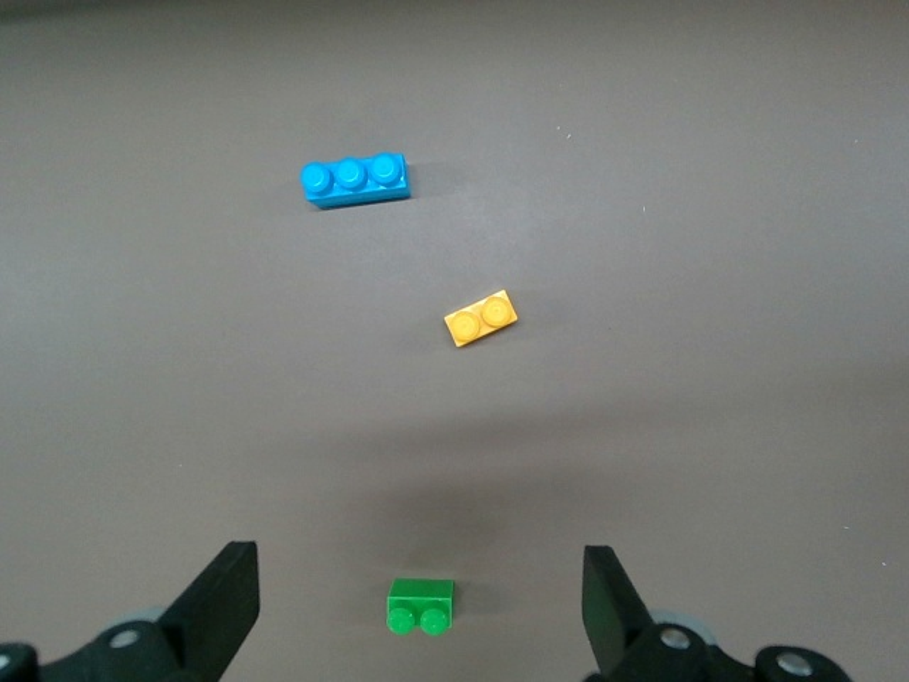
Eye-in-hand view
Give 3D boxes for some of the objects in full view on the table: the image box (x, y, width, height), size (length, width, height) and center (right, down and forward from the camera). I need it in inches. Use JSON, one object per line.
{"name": "blue toy brick", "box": [300, 152, 110, 57], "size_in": [3.7, 1.5, 2.0], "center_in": [-3.5, -5.8, 20.4]}
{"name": "yellow toy brick", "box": [445, 290, 73, 57], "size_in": [2.4, 1.2, 1.7], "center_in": [1.0, -0.9, 20.6]}
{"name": "green toy brick", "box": [386, 578, 68, 59], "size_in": [2.5, 1.1, 2.3], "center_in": [-1.3, 10.2, 21.1]}

